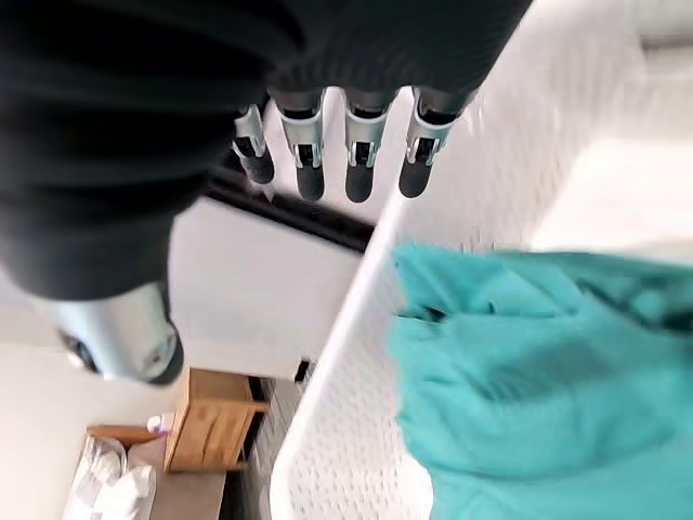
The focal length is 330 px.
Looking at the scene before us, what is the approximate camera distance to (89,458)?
5.391ft

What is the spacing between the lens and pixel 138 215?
0.068 meters

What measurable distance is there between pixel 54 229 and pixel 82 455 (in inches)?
87.32

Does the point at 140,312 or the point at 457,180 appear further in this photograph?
the point at 457,180

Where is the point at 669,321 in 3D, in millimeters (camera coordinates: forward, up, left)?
(162, -24, -167)

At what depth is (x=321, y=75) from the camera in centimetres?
6.3

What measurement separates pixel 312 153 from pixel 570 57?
0.646 ft

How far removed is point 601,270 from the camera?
17.6 centimetres

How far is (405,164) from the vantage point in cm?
14.6

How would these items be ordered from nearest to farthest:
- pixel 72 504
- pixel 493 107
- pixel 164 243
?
pixel 164 243 < pixel 493 107 < pixel 72 504

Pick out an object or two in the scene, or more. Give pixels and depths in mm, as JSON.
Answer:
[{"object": "teal cloth", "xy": [541, 379], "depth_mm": 176}]

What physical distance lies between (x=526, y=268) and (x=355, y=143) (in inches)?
4.89

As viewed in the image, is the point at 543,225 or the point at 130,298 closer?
the point at 130,298

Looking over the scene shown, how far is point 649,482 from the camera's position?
0.148 meters

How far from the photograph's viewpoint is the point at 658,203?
0.215 metres

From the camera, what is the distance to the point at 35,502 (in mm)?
1599

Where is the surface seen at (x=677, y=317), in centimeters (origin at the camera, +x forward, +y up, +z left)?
(16.1, -2.3, -16.9)

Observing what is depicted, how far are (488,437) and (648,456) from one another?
0.070 m
